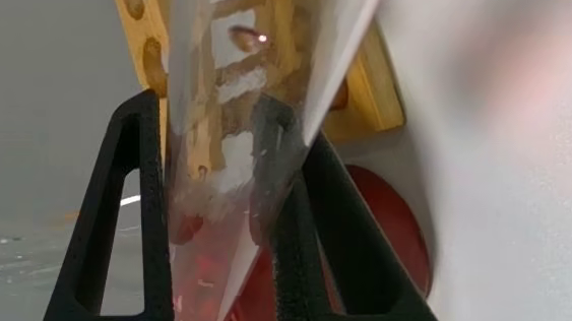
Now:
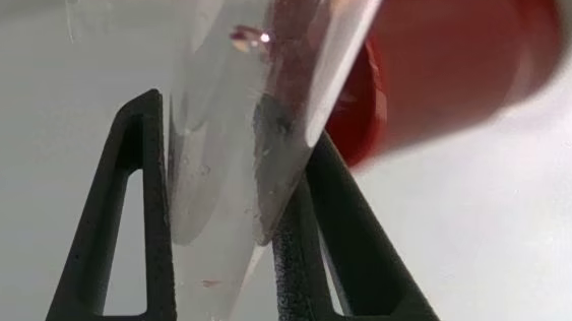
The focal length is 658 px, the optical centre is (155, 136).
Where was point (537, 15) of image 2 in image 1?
[391, 230]
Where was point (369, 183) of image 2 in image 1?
out of view
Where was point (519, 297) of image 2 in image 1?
out of view
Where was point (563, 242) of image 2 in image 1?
out of view
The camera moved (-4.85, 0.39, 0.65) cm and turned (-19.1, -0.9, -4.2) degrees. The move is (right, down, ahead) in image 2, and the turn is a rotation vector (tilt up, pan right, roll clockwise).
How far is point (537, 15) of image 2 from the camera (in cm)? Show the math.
Match in image 1: (391, 230)
Lens distortion: small
With the camera's turn undone = (391, 230) rotated by (19.1, 0.9, 4.2) degrees = (404, 26)
Disparity in x = 404 - 537 = -133 px
Pixels from centre = 404 - 155 = 249 px
Depth = (focal length * move right - pixels from centre * move ahead) / disparity = (658 * (-4.85) - 249 * 0.65) / (-133) = (-3191.3 - 161.85) / (-133) = -3353.15 / (-133) = 25.2 cm
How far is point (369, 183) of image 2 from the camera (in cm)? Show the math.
Match in image 1: out of view, so can't triangulate
Depth: about 43.6 cm
